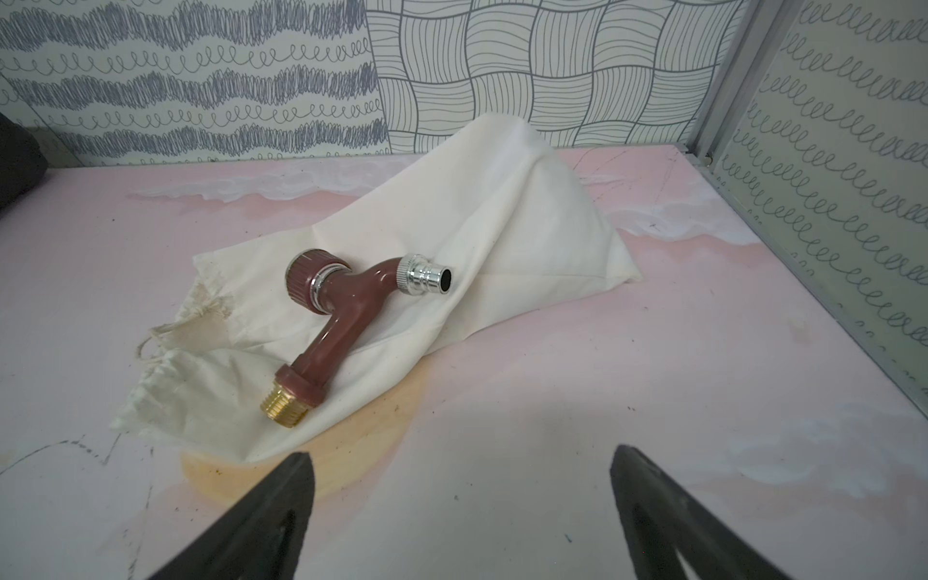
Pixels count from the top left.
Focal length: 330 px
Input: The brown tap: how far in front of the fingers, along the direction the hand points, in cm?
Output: ~11.8 cm
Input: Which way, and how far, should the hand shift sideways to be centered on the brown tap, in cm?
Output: Left: 8.7 cm
